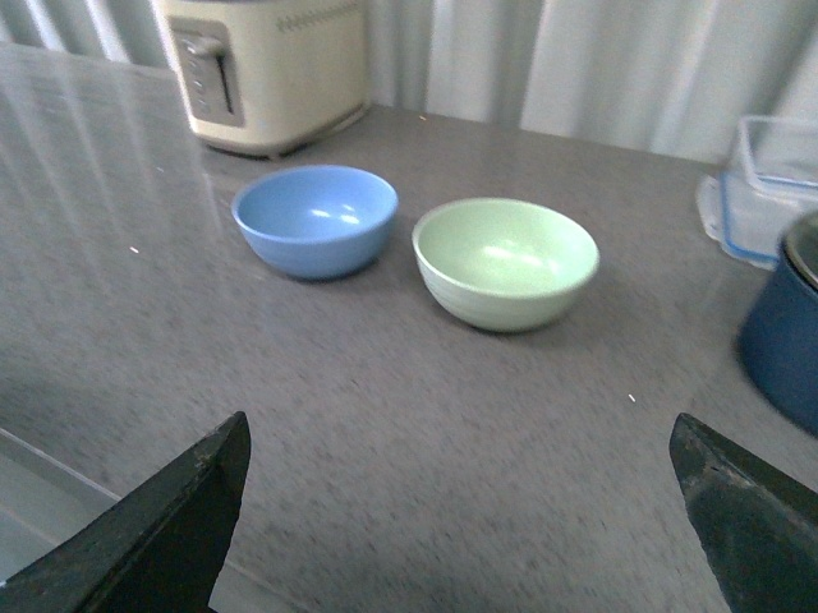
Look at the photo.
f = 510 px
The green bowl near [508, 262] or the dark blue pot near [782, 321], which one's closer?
the dark blue pot

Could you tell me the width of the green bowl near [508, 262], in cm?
12.6 cm

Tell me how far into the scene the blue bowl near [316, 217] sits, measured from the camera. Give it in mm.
481 mm

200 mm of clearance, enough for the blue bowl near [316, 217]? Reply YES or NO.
YES

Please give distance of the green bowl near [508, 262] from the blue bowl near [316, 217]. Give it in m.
0.184 m

